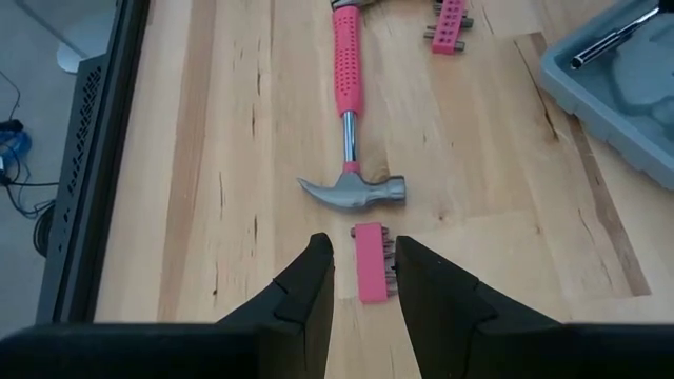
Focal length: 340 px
> how far ahead of the gripper tips is the pink-handled hammer along its axis
A rough figure will do.
around 116 millimetres
> In the tool frame, what's the up/down move from the current aim to the red bit holder at pixel 453,20? A rough figure will do.
up by 92 millimetres
> Forward gap along the gripper's axis between gripper tips and the red bit holder at pixel 453,20? A rough figure will do.
around 203 millimetres
> Test item: indicate whether the red bit holder at pixel 453,20 is located left or right of the gripper.
right
